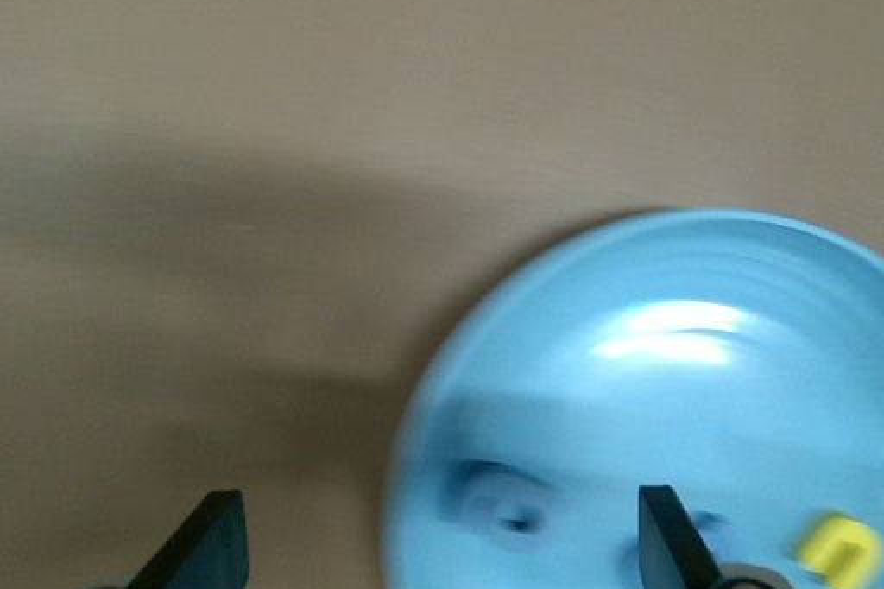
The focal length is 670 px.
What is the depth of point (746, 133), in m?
0.225
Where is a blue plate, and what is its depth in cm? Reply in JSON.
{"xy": [738, 358], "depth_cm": 22.3}
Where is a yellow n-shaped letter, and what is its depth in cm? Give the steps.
Pixel: (841, 551)
Edges: (816, 528), (873, 578)
Span in the image = √((873 − 816)² + (578 − 528)²) = 76 px
Actual span ≈ 2.6 cm
Distance = focal length × actual span ÷ span in the image = 670 × 2.6 ÷ 76 = 22.9 cm
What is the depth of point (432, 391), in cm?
19.4
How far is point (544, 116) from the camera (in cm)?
21.8
